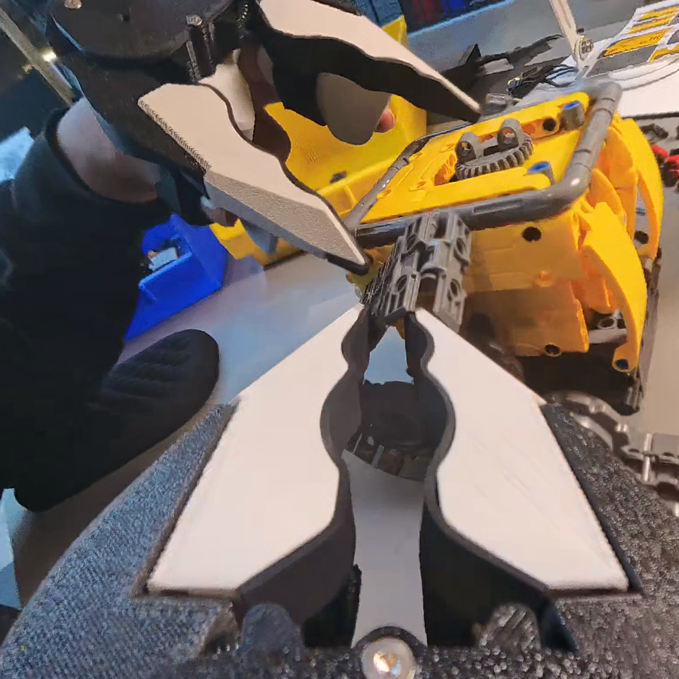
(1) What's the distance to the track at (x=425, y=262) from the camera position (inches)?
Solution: 5.6 in
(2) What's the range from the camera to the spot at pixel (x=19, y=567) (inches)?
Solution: 13.8 in
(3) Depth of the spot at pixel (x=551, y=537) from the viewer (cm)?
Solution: 6.5 cm
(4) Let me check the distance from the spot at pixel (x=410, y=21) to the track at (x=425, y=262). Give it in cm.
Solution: 563.0 cm
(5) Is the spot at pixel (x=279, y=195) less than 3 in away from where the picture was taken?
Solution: No
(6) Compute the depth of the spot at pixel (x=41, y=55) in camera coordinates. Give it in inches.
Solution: 215.4 in
